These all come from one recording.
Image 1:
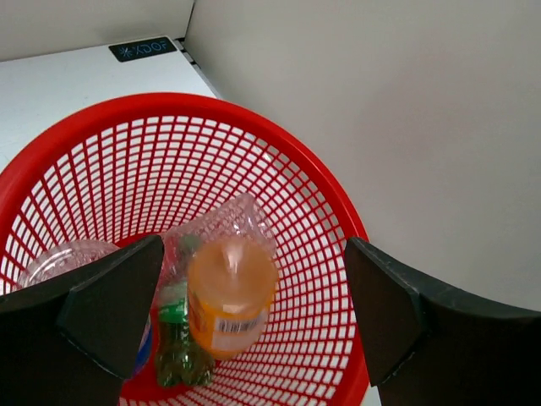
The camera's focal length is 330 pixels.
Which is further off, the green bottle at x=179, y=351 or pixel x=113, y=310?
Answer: the green bottle at x=179, y=351
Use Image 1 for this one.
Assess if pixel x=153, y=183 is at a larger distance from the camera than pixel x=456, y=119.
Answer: nope
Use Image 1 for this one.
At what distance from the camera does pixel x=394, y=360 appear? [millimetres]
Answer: 92 mm
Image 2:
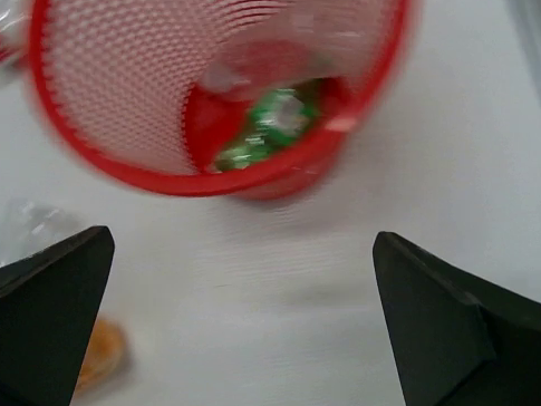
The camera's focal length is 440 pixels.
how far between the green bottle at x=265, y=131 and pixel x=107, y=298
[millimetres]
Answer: 247 mm
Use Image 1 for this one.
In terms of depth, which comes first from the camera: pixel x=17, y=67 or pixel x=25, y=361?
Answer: pixel x=25, y=361
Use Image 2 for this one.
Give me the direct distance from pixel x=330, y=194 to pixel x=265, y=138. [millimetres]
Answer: 90 mm
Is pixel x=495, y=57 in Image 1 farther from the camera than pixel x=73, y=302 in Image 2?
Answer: yep
